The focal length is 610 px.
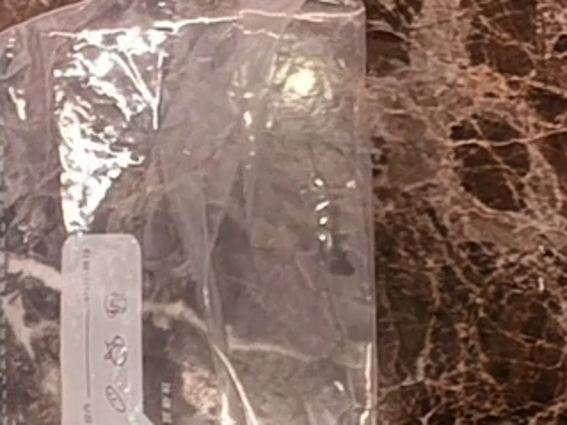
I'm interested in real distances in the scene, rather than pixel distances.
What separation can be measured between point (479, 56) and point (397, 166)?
0.091 ft

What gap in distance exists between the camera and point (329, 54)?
0.412 feet

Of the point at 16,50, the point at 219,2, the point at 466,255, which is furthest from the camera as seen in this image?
the point at 16,50

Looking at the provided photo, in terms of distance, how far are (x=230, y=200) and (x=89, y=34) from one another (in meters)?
0.06

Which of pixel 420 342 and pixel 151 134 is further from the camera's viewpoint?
pixel 151 134

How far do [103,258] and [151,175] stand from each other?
0.080 feet

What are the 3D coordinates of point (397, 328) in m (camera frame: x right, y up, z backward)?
(0.023, -0.023, -0.118)

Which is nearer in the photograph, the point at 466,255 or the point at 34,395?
the point at 466,255

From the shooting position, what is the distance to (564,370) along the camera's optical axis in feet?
0.34

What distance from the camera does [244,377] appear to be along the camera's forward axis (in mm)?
130

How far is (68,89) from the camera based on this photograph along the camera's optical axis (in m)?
0.15

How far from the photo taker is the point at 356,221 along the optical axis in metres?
0.12

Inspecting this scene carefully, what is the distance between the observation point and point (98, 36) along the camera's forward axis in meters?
0.15

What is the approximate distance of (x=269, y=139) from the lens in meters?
0.13

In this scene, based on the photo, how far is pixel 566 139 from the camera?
106 millimetres

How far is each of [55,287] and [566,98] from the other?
129mm

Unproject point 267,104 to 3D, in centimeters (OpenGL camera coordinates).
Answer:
(-0.3, 2.3, -13.1)

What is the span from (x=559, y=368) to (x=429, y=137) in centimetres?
5.1

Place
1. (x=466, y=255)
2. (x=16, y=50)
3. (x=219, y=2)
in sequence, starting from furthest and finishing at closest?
(x=16, y=50) > (x=219, y=2) > (x=466, y=255)

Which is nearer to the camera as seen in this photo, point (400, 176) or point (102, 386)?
point (400, 176)

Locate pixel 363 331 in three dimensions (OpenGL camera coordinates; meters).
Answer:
(0.016, -0.024, -0.120)

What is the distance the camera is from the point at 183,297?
0.446 feet
